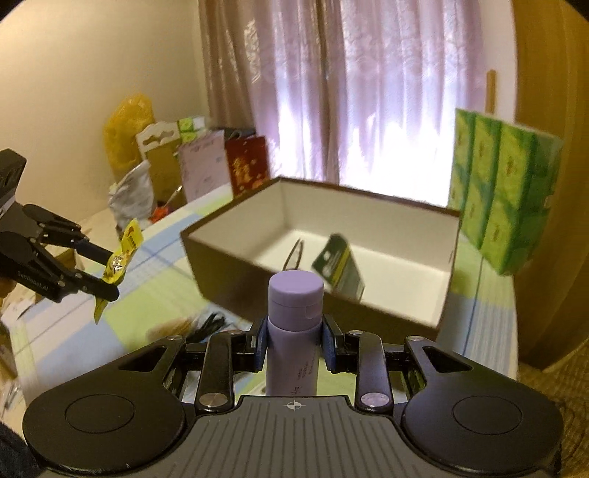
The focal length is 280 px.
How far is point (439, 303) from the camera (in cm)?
36.4
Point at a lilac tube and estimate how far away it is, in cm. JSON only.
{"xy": [295, 292], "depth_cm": 11.0}
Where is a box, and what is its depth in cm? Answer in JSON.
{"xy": [401, 241], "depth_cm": 44.2}
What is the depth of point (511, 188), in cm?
33.8
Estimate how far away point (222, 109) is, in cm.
183.5
